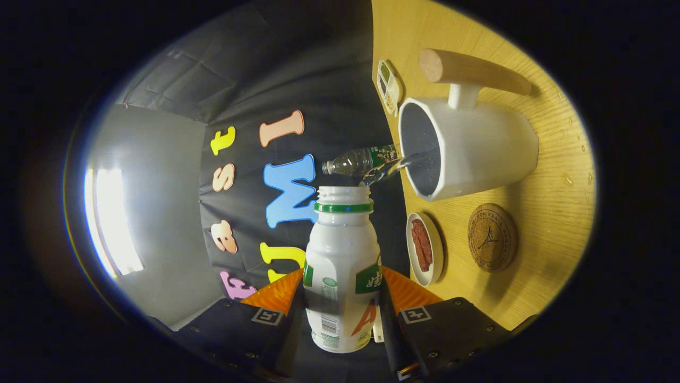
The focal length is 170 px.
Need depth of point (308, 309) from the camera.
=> I'd estimate 104 mm.
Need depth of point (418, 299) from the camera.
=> I'd estimate 81 mm.
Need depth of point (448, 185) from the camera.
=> I'd estimate 75 mm.
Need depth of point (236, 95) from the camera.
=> I'd estimate 795 mm.
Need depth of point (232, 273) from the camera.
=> I'd estimate 902 mm.
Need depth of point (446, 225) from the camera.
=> I'd estimate 276 mm.
